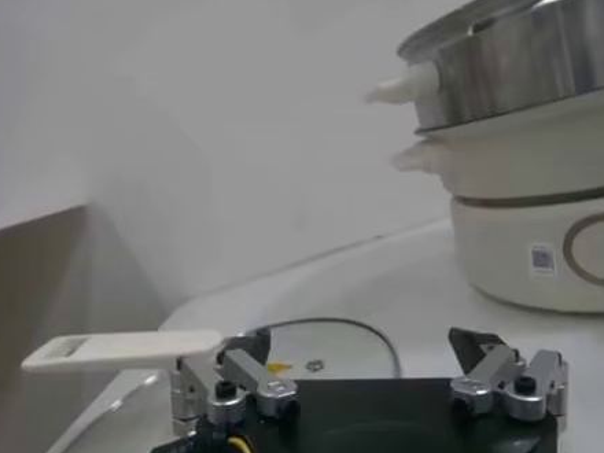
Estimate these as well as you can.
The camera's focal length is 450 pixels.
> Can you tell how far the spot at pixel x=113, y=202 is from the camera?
approximately 0.729 m
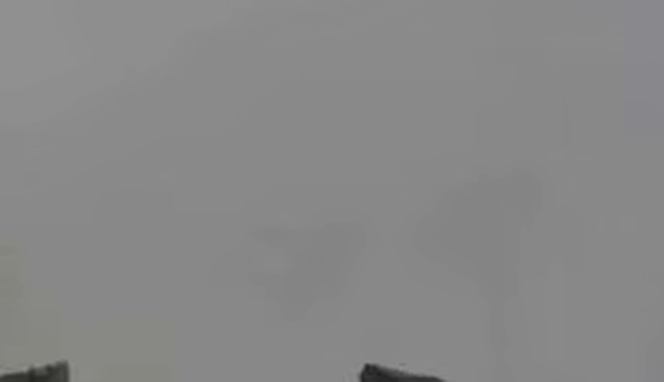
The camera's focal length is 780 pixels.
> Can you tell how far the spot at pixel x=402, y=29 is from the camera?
approximately 0.581 m
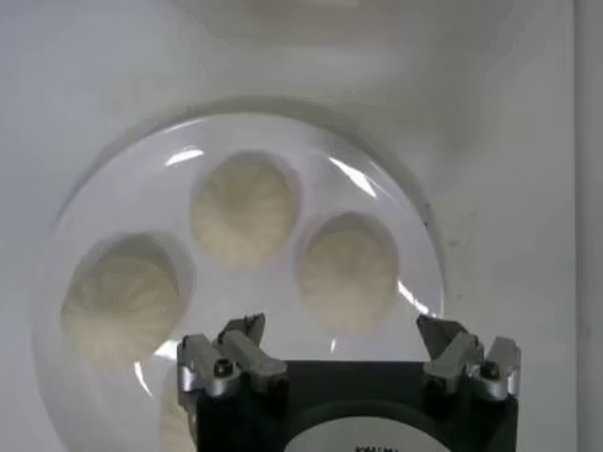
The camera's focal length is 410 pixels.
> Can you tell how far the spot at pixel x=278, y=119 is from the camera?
approximately 0.326 m
